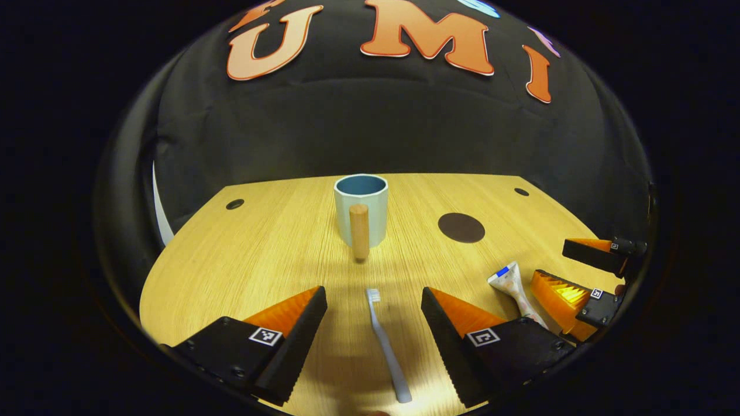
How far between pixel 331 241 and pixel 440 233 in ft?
0.68

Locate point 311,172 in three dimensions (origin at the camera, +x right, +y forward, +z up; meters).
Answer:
(-0.191, 0.580, 0.133)

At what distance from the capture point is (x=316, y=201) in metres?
0.45

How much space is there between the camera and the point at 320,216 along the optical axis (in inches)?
15.58

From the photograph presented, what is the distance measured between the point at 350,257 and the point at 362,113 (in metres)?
0.42

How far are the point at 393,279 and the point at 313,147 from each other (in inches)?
18.64

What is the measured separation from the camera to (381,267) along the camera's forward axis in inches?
10.70

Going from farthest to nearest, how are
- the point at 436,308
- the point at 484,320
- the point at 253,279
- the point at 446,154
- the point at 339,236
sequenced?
1. the point at 446,154
2. the point at 339,236
3. the point at 253,279
4. the point at 436,308
5. the point at 484,320

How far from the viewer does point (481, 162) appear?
0.55 meters

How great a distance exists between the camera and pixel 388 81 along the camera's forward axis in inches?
15.25

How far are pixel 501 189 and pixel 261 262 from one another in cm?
68.4

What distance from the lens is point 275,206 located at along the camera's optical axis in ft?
1.41

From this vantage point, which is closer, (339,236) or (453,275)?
(453,275)

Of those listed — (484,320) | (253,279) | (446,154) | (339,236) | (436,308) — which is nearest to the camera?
(484,320)

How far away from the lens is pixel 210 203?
0.45m

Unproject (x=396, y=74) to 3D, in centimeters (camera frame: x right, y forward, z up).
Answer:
(7.1, 37.2, 40.1)

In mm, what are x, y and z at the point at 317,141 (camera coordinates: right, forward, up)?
(-155, 511, 226)

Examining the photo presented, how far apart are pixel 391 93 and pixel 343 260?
18.67 inches

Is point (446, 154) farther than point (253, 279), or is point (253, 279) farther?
point (446, 154)

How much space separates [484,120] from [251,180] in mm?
826

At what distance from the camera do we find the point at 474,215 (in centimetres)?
39.3

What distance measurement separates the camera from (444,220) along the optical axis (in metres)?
0.38
